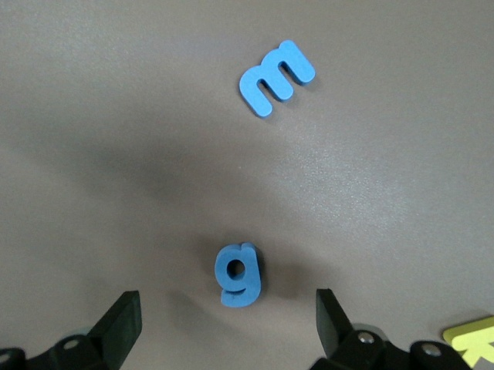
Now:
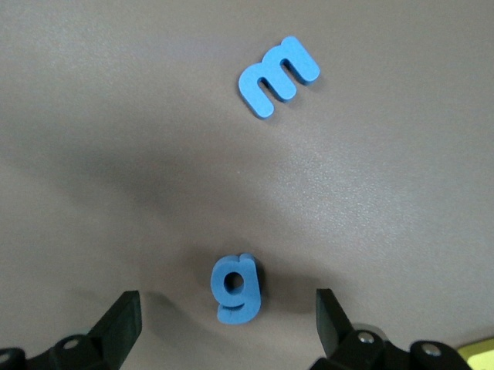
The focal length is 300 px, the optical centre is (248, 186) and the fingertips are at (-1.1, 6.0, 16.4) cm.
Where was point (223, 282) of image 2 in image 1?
[226, 269]
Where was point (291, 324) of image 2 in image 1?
[289, 307]
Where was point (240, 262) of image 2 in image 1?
[242, 250]
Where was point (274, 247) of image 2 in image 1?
[273, 236]
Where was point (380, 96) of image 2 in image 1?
[373, 95]
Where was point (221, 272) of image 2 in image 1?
[224, 259]
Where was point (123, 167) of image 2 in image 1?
[133, 163]
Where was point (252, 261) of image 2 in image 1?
[253, 250]
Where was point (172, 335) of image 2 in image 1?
[179, 317]
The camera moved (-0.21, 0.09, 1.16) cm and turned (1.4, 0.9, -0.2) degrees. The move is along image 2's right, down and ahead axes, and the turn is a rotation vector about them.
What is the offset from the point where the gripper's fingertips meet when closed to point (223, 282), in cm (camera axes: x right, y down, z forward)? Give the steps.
Same point in image 1: (226, 269)
Lens distortion: small
With the camera's turn undone = (226, 269) rotated by (-1.4, -0.9, 0.2) degrees = (221, 277)
Shift in y = 277 - 282 = -5 px, too small to triangulate
Depth by eye: about 14.8 cm
Right of the camera = (x - centre x) * depth / focal length = (223 - 248) * 14.8 / 300 = -1.2 cm
Down from the camera = (y - centre y) * depth / focal length = (282 - 186) * 14.8 / 300 = 4.7 cm
Offset = (right, down, depth) - fingertips = (-1.2, 4.7, 14.8) - (-1.1, 6.0, 16.4) = (-0.1, -1.3, -1.6) cm
Between the fingers? maybe
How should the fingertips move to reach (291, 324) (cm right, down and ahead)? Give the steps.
Same point in image 1: (289, 307)
Lens distortion: small
With the camera's turn undone = (289, 307) rotated by (-1.4, -0.9, 0.2) degrees = (284, 315)
Shift in y = 315 - 324 = -9 px, too small to triangulate
Depth by eye: about 15.5 cm
Right of the camera = (x - centre x) * depth / focal length = (291 - 248) * 15.5 / 300 = 2.2 cm
Down from the camera = (y - centre y) * depth / focal length = (324 - 186) * 15.5 / 300 = 7.1 cm
Offset = (right, down, depth) - fingertips = (2.2, 7.1, 15.5) - (-1.1, 6.0, 16.4) = (3.3, 1.1, -0.9) cm
Between the fingers? maybe
